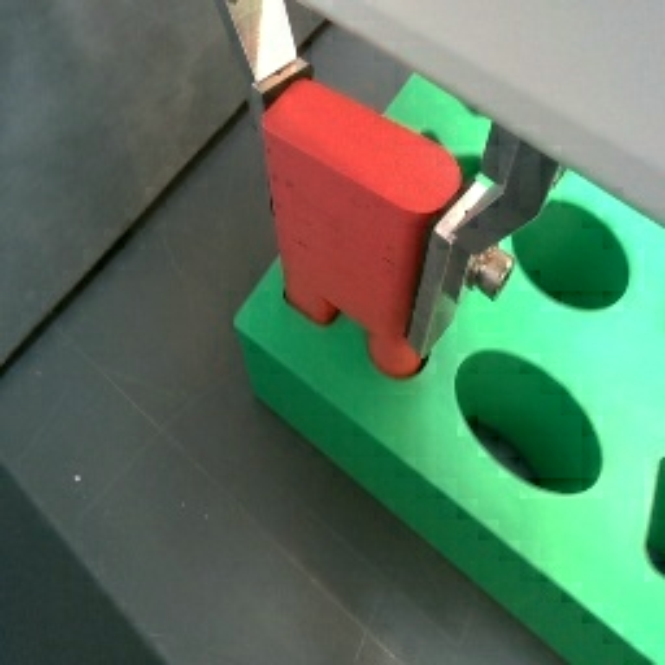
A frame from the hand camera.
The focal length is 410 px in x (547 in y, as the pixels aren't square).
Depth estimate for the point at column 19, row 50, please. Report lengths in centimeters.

around 22.5cm

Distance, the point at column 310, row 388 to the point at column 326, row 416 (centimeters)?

around 1.3cm

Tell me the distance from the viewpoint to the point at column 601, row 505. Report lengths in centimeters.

around 14.0cm

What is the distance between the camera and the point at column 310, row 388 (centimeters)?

around 16.3cm

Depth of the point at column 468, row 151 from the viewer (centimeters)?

around 21.9cm

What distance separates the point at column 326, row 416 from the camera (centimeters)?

around 16.9cm

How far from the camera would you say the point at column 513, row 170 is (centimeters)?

around 9.1cm

